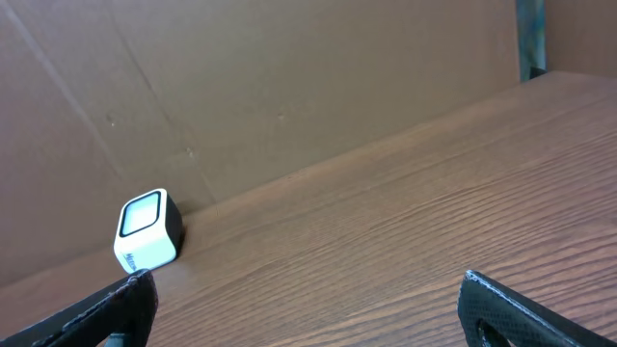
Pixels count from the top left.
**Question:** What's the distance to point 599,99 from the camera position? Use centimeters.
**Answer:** 47.0 centimetres

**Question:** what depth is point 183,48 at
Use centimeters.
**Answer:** 54.0 centimetres

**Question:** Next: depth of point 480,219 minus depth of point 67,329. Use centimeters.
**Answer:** 28.5 centimetres

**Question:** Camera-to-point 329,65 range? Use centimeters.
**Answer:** 57.3 centimetres

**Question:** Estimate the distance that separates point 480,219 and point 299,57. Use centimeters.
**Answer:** 39.6 centimetres

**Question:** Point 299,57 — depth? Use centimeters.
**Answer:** 56.3 centimetres

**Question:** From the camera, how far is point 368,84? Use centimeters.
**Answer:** 59.3 centimetres

